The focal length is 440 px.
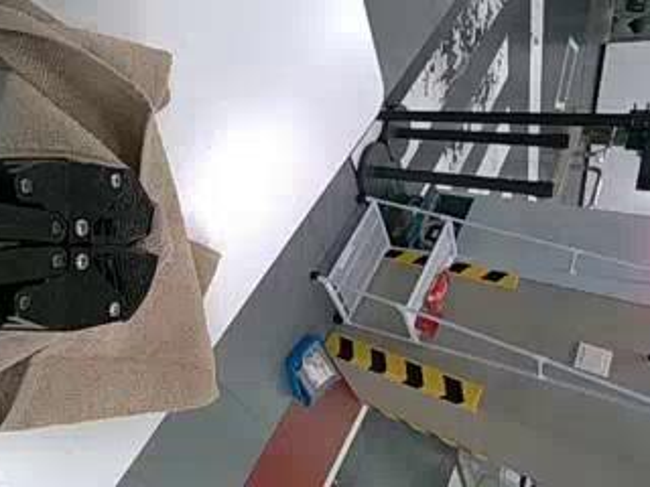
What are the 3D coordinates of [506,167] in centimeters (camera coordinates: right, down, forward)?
(199.9, -84.1, 492.7)

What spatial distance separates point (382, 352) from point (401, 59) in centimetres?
154.8

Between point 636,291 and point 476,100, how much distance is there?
2.005m

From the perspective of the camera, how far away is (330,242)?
7.223 ft

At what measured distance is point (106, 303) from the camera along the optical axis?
0.574 ft

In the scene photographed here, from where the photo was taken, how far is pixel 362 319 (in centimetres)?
234.3

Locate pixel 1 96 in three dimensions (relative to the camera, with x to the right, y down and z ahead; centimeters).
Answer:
(-21.3, -9.7, 27.9)

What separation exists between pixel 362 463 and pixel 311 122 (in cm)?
314.3

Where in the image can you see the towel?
(124, 366)

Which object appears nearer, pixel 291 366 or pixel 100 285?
pixel 100 285

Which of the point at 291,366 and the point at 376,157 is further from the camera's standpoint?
the point at 376,157

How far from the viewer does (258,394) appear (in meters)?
1.942

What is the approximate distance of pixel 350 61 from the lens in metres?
0.609

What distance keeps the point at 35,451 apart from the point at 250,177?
0.321 m

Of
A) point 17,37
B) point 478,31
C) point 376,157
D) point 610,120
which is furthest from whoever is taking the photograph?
point 478,31

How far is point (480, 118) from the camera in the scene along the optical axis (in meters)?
2.039

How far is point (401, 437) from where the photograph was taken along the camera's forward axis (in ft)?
12.409

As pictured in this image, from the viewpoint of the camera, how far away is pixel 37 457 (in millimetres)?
347
